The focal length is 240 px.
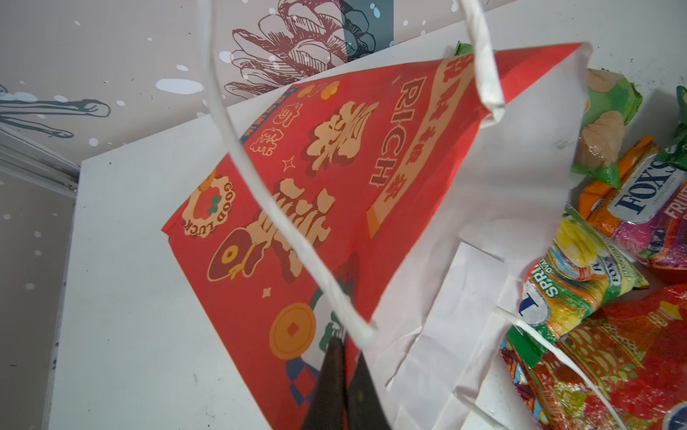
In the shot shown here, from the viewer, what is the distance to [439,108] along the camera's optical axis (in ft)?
0.36

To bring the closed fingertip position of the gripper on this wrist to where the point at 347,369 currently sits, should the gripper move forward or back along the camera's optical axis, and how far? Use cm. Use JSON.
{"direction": "back", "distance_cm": 1.8}

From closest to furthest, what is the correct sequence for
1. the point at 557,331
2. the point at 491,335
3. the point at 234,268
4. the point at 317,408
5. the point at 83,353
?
the point at 317,408 < the point at 234,268 < the point at 491,335 < the point at 557,331 < the point at 83,353

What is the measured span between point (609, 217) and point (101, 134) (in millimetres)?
733

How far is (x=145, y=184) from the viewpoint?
391 millimetres

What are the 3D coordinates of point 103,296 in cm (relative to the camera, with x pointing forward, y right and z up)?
(33.5, -33.1, -11.3)

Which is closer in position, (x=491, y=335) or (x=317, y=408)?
(x=317, y=408)

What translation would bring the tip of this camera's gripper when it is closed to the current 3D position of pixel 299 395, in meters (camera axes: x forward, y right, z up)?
(0.007, -0.017, -0.022)

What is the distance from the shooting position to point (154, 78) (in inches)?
14.57

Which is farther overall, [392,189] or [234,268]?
[234,268]

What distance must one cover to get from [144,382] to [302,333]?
1.028 feet

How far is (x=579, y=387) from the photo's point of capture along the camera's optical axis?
7.93 inches

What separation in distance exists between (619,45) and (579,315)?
405 millimetres

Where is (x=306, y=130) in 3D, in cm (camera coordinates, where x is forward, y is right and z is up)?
(20.8, -3.1, 6.3)

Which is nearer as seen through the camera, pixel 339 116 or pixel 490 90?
pixel 490 90

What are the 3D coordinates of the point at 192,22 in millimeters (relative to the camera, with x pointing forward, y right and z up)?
(330, -204, 239)

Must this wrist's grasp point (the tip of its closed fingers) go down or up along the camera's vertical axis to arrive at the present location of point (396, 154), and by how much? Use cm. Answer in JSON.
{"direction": "up", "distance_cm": 7.7}

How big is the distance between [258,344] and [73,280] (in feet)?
1.35

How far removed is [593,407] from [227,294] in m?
0.30

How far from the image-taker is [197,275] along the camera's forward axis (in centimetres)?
17.8

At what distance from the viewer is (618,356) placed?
20.5 centimetres

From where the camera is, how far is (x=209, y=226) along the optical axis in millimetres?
202

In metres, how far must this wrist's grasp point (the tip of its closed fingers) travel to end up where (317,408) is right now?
0.03

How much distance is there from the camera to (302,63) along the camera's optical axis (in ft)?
1.38

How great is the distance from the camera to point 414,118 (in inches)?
4.97

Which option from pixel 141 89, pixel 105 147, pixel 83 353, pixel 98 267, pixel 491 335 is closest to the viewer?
pixel 491 335

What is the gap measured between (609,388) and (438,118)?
0.26 meters
